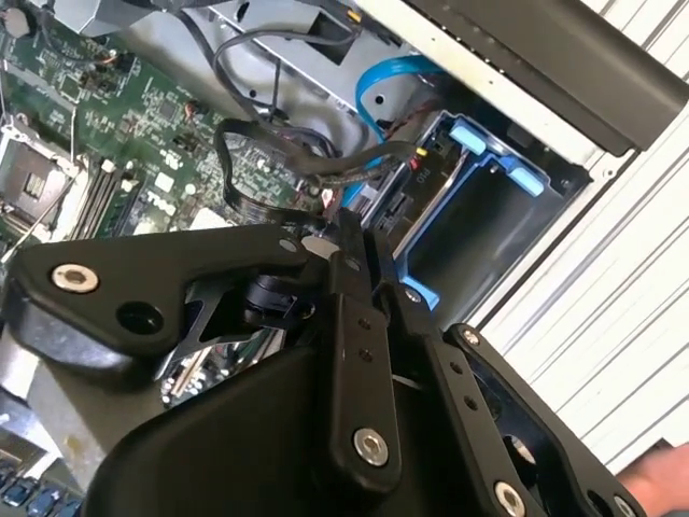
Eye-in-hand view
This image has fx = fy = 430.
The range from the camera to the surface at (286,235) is 5 inches.
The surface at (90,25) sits 10 inches from the camera.
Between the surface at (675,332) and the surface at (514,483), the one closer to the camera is the surface at (514,483).
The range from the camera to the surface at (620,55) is 6 inches.
